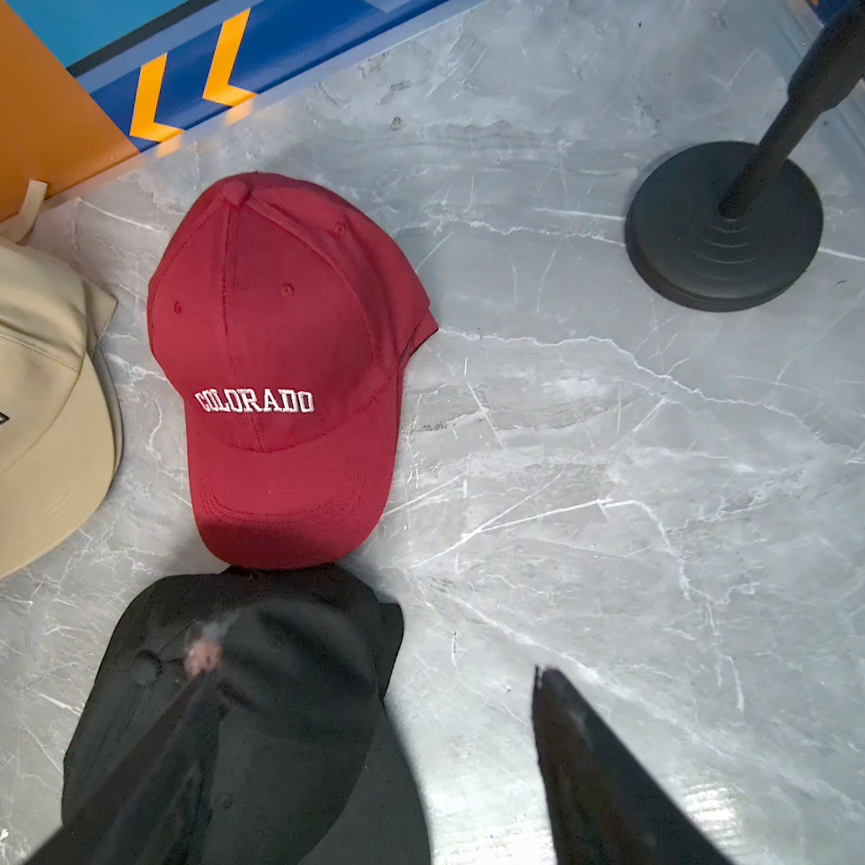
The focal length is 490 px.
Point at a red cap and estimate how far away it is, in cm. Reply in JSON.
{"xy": [287, 313], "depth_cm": 28.5}
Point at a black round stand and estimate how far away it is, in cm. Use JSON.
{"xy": [716, 262], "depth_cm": 31.7}
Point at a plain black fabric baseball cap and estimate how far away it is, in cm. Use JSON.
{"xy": [312, 785], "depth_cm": 25.2}
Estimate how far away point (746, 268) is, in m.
0.313
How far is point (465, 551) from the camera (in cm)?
33.2
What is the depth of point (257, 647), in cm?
25.3
